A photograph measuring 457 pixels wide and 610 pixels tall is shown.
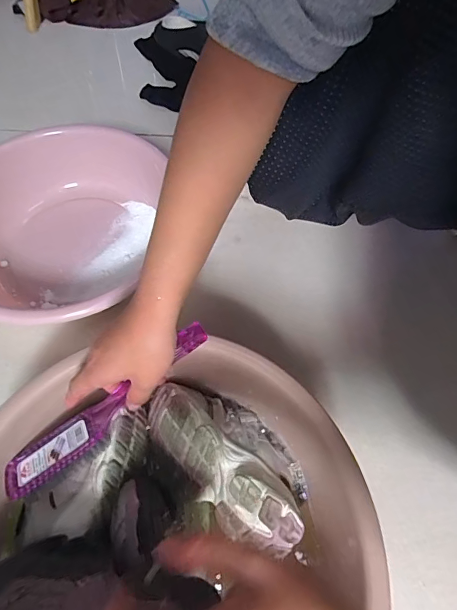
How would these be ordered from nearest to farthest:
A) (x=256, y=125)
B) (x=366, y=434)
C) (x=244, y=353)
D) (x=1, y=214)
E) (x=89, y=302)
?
(x=256, y=125) < (x=244, y=353) < (x=89, y=302) < (x=366, y=434) < (x=1, y=214)

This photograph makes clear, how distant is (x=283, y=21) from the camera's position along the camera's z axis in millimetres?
231

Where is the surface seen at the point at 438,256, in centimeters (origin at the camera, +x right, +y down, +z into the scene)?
(31.4, -7.6, 60.7)

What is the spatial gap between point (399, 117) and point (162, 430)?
39.8 cm

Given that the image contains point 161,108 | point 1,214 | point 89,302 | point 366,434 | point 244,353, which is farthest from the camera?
point 161,108

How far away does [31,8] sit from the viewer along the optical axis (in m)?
0.91

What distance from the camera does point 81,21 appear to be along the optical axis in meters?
0.94

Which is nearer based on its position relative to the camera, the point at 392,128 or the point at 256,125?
the point at 256,125

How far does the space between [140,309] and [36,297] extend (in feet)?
1.11

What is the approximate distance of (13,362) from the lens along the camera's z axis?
554 mm

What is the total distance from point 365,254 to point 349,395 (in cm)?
21.9

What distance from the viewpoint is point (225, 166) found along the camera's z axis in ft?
1.00

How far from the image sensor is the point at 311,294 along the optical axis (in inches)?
24.73

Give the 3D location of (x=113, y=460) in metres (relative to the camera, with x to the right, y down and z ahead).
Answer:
(-0.115, 0.152, 0.432)

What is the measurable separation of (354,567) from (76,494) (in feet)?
0.89

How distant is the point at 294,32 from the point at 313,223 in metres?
0.42

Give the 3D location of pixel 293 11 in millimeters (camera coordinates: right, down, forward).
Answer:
(40, -178, 225)

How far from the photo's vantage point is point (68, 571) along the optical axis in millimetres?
349

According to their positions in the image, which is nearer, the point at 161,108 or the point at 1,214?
the point at 1,214

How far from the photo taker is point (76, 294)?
0.60 metres

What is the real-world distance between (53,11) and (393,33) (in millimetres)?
1016

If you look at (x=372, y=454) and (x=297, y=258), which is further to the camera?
(x=297, y=258)

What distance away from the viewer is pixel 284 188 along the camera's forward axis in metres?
0.47
